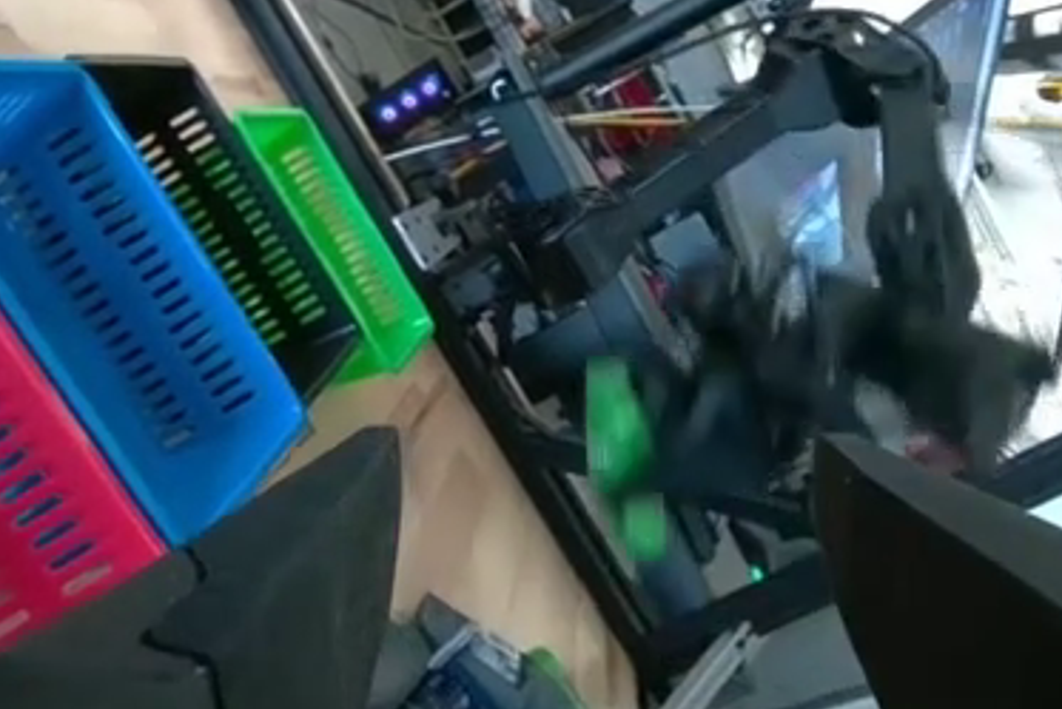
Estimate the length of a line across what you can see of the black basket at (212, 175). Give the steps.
True size: about 14.7 cm
Edge pixels: (129, 57), (338, 366)
Size in the image = sqrt((338 - 129)^2 + (366 - 57)^2) = 373 px
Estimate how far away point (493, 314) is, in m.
0.731
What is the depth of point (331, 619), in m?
0.078
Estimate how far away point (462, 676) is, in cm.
38.7
